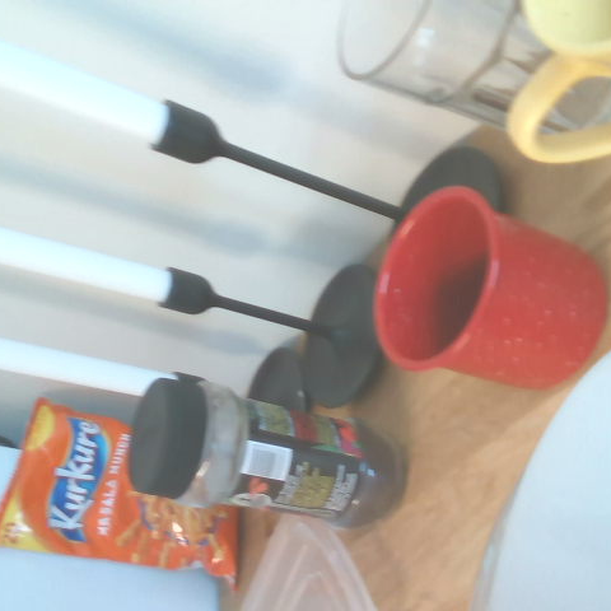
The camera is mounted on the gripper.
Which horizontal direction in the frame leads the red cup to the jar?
left
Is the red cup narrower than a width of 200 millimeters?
yes
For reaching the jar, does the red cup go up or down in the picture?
down
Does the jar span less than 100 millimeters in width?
yes
